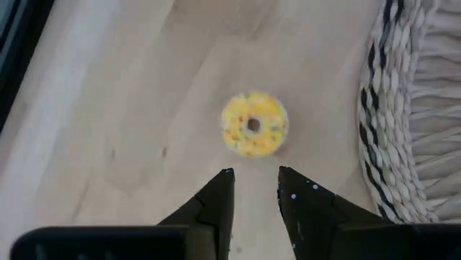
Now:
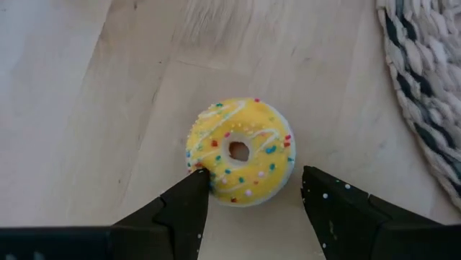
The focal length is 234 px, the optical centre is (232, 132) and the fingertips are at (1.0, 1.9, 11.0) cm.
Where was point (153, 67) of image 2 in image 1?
[204, 42]
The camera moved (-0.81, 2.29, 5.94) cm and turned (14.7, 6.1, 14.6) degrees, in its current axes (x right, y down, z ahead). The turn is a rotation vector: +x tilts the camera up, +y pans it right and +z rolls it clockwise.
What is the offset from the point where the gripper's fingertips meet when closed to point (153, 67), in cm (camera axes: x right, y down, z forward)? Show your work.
Match in image 1: (204, 42)
Lens distortion: small
Corrected for the turn = (204, 42) rotated by (-14.7, -6.1, -14.6) degrees = (167, 117)
Disparity in y = 117 - 67 = 50 px
Pixels from centre = 117 - 132 = -15 px
Depth = (focal length * move down - pixels from centre * move ahead) / disparity = (234 * 2.29 - (-15) * 5.94) / 50 = (535.86 - (-89.1)) / 50 = 624.96 / 50 = 12.5 cm
Right of the camera = (x - centre x) * depth / focal length = (153 - 232) * 12.5 / 234 = -4.2 cm
Down from the camera = (y - centre y) * depth / focal length = (67 - 132) * 12.5 / 234 = -3.5 cm
Offset = (right, down, depth) - fingertips = (-4.2, -3.5, 12.5) - (1.0, 1.9, 11.0) = (-5.2, -5.4, 1.5) cm
Would closing now pinch that exact spot? no
